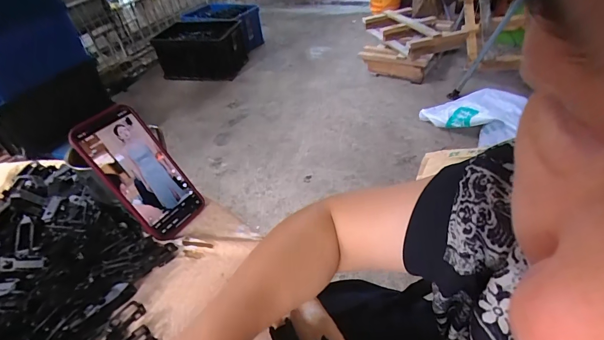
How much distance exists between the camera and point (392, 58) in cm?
219.8

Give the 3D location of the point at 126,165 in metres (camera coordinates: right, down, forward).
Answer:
(-0.201, -0.005, 0.383)

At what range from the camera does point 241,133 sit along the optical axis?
5.602ft

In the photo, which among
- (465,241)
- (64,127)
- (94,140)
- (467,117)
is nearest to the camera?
(465,241)

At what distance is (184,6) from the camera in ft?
5.039

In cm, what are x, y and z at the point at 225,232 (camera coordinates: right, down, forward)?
(-9.4, 7.7, 41.3)

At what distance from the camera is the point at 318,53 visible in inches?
85.07

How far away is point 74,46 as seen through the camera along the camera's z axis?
127.8cm

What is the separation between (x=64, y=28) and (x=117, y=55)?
1.578ft

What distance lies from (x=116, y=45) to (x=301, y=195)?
3.913 feet

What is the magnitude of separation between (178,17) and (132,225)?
1488 millimetres

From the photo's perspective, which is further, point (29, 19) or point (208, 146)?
point (208, 146)

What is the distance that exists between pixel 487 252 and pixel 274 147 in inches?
57.48

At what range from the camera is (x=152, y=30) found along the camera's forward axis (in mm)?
1625

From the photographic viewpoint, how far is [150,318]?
0.336m

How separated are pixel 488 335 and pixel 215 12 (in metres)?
1.700

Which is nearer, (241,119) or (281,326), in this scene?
(281,326)

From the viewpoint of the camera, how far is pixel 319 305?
13.25 inches

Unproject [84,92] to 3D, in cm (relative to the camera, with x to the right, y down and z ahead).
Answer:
(-87.1, -31.0, 134.2)

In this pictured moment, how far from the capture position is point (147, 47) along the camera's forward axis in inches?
65.66

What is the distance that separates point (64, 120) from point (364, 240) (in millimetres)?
1449

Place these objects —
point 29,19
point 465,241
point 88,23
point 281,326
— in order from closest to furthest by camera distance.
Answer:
1. point 465,241
2. point 281,326
3. point 29,19
4. point 88,23

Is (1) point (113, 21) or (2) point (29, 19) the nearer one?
(2) point (29, 19)
